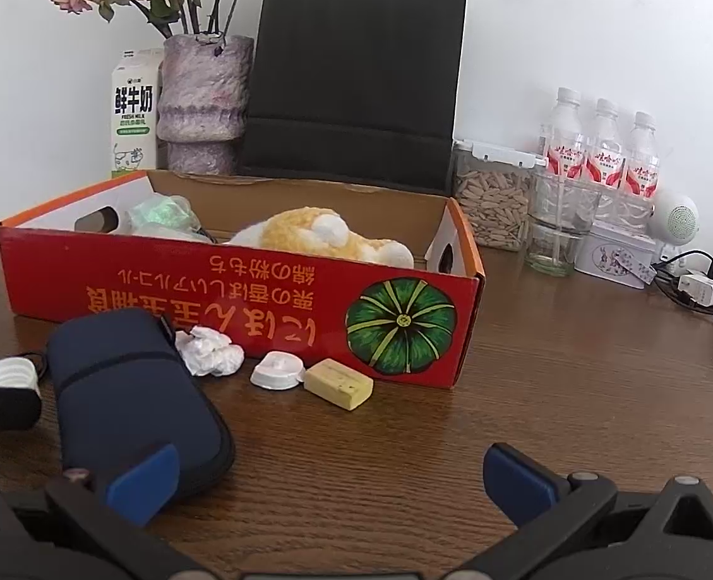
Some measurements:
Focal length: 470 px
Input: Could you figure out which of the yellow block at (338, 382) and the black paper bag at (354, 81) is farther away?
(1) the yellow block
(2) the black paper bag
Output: 2
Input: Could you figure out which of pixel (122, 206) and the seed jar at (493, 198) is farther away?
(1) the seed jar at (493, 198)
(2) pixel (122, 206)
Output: 1
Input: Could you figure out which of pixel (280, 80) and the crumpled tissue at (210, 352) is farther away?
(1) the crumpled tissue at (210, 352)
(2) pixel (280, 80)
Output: 2
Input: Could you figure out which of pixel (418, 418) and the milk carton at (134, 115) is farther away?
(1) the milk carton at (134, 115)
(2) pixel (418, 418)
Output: 1
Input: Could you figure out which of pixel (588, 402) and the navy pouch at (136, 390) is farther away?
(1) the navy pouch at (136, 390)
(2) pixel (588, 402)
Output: 2
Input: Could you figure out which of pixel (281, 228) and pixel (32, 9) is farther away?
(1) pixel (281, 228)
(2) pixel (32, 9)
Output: 2
